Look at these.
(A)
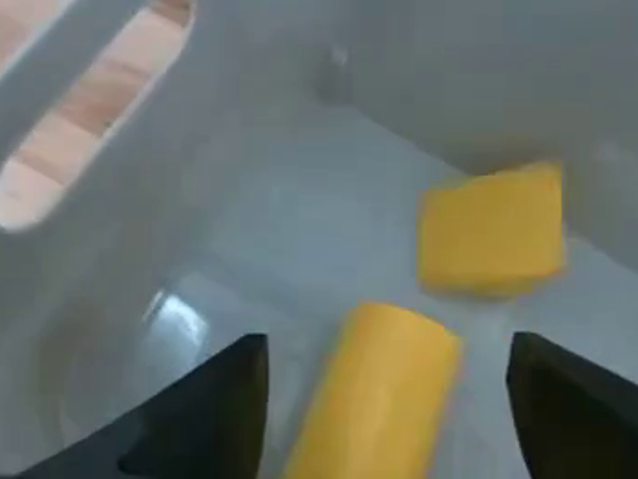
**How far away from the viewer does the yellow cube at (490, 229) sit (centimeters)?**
15.5

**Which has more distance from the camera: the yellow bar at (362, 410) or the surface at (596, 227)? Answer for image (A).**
surface at (596, 227)

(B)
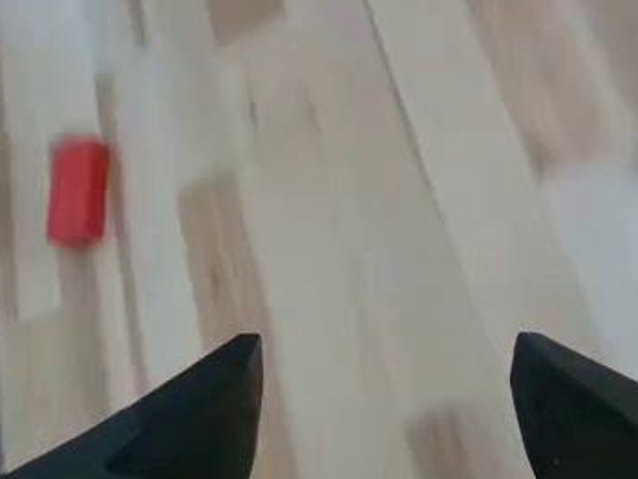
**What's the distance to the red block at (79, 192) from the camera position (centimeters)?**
33.9

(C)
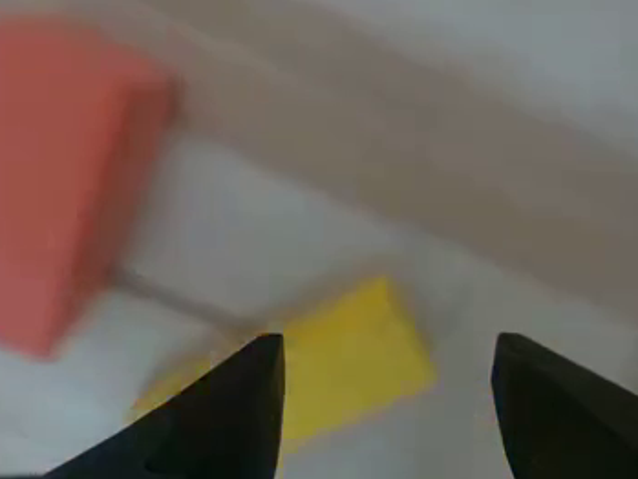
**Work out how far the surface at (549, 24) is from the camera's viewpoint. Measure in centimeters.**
13.0

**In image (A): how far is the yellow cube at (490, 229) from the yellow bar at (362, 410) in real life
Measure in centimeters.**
6.4

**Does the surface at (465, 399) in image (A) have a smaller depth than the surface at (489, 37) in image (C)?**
No.

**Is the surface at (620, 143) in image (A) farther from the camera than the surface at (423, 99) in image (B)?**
No.

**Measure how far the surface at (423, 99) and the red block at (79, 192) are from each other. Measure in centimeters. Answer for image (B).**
19.8

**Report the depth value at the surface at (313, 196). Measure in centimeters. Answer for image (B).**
29.8

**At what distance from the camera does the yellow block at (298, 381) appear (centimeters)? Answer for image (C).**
15.0

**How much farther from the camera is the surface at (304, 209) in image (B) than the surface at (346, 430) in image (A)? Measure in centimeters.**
18.1

